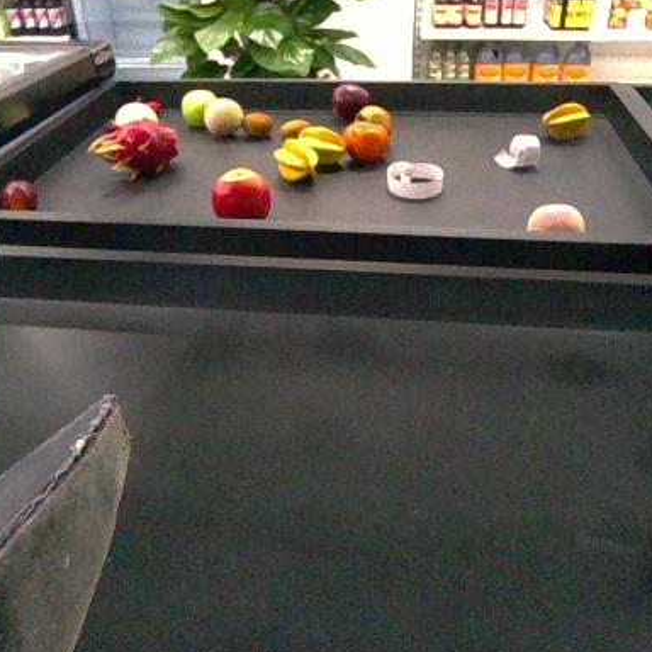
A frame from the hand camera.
1. What's the grasp width for the red fruit seen at (141,146)? Use millimeters. No need to be exact.
The width across the red fruit seen at (141,146) works out to 116 millimeters.
2. What is the distance between the red apple seen at (240,192) and the red fruit seen at (141,146), measured point to point? Use millimeters. No need to be exact.
The 3D distance between the red apple seen at (240,192) and the red fruit seen at (141,146) comes to 276 millimeters.
3. Who's farther from the camera here, the red apple seen at (240,192) or the red fruit seen at (141,146)?
Between the red apple seen at (240,192) and the red fruit seen at (141,146), the object deeper in the scene is the red fruit.
